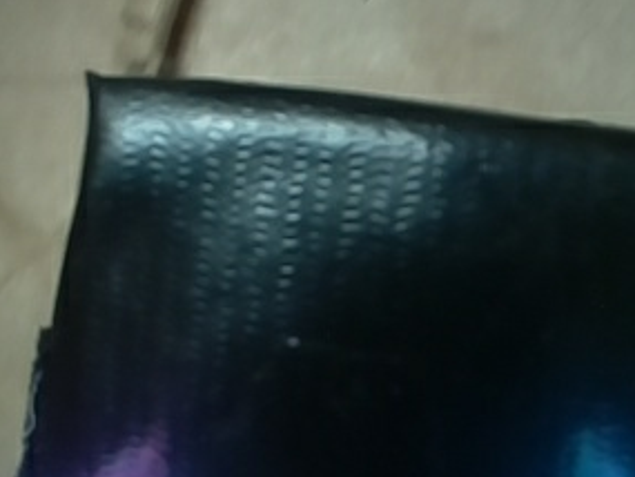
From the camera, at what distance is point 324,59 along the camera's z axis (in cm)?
7.8

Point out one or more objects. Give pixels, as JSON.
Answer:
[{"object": "small flat glossy black box", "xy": [379, 382]}]

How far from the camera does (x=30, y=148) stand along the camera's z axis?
0.078 meters

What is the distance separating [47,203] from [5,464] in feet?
0.092

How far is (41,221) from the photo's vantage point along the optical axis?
0.077 metres

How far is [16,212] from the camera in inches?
3.06

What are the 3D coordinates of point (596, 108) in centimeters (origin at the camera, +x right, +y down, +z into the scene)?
(2.8, -1.3, 7.4)

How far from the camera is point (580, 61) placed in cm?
7.5

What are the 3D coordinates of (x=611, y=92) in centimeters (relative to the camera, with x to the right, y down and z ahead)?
(2.9, -1.5, 7.5)

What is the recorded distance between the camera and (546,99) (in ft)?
0.246

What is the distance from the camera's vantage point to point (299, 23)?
78 mm

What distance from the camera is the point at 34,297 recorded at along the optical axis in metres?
0.076
